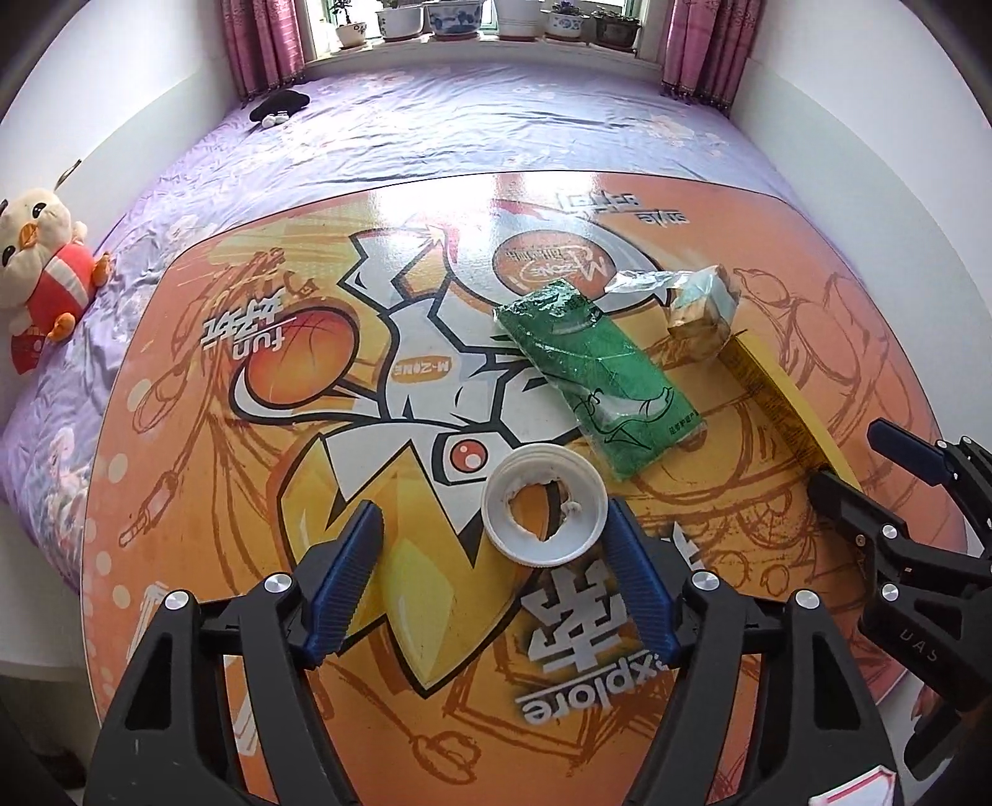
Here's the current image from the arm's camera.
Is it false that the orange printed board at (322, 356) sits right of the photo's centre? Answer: yes
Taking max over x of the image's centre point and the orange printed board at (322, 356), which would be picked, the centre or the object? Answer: the centre
